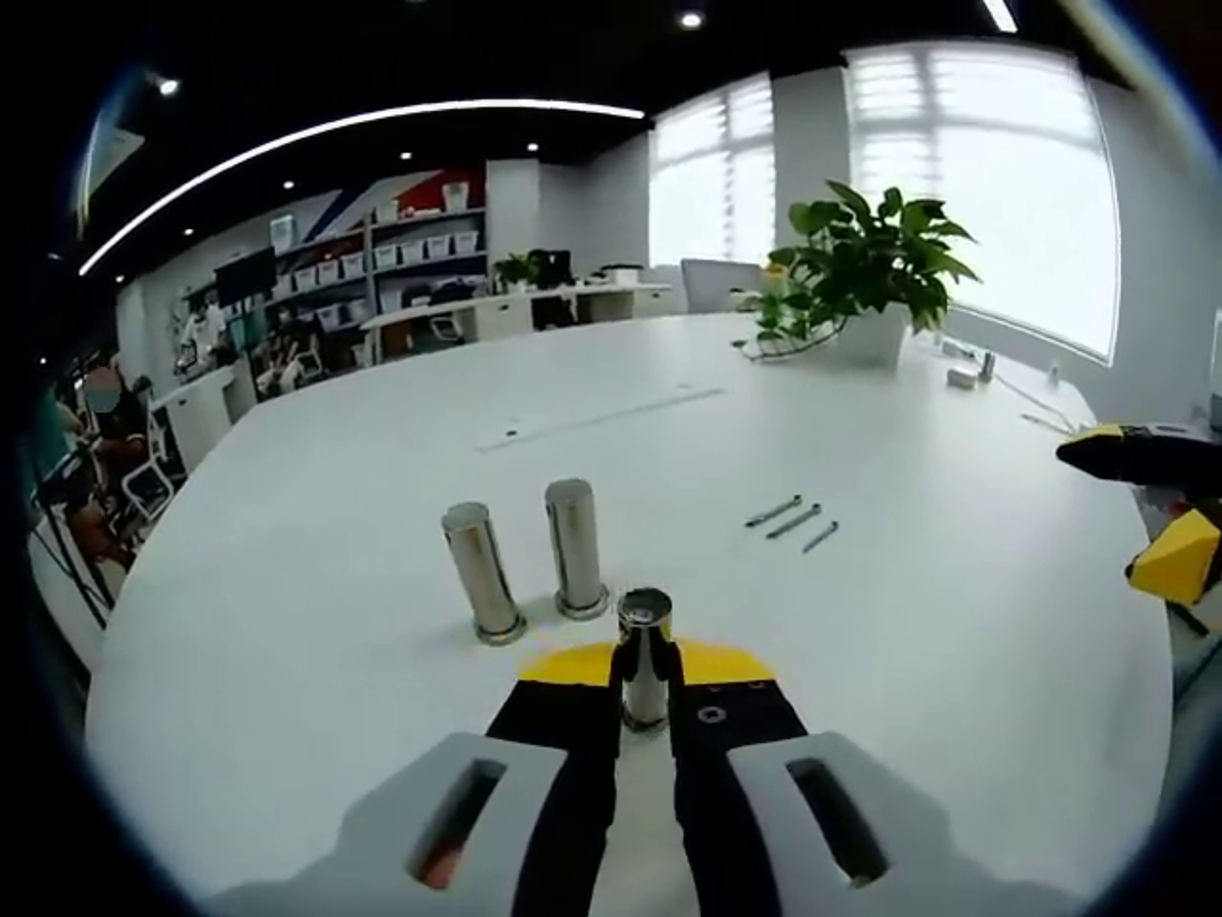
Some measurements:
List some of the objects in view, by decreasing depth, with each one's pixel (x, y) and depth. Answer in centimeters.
white storage bin: [464, 241], 409.2 cm
white storage bin: [438, 247], 394.0 cm
white storage bin: [457, 193], 380.0 cm
white storage bin: [411, 251], 376.9 cm
white storage bin: [384, 256], 361.0 cm
green potted plant: [514, 272], 291.7 cm
white desk: [497, 316], 254.7 cm
gray office chair: [709, 285], 153.4 cm
green potted plant: [848, 272], 57.3 cm

